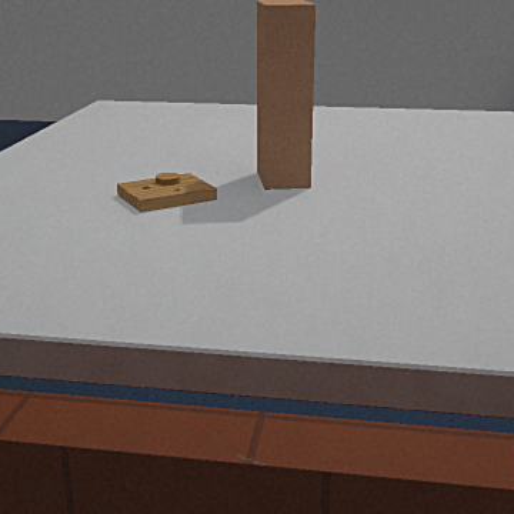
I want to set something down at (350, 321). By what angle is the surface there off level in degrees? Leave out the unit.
0
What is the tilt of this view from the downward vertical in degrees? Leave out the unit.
68
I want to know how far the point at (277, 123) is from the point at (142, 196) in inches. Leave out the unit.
5.7
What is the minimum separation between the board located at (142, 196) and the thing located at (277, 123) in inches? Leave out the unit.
2.1
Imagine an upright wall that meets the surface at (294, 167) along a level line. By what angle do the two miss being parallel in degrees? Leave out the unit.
0
